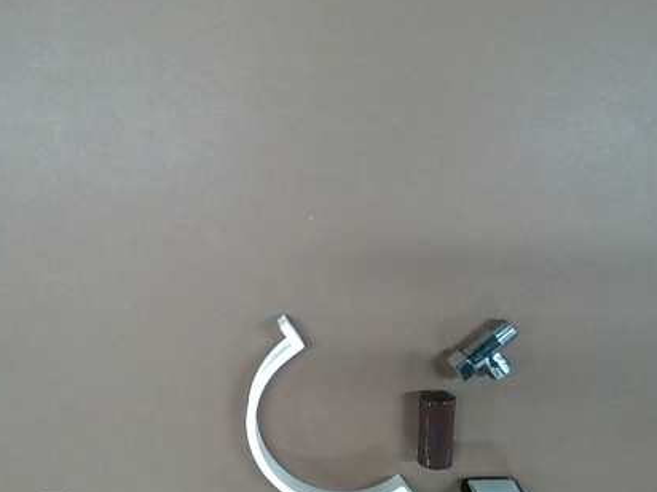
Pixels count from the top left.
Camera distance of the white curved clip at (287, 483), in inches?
20.0 in.
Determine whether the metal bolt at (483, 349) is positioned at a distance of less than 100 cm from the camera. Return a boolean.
True
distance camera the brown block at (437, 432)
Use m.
0.505 m.
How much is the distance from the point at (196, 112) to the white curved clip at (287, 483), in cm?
31.3 cm.
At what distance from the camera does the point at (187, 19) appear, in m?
0.478 m.
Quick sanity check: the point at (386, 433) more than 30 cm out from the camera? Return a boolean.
True
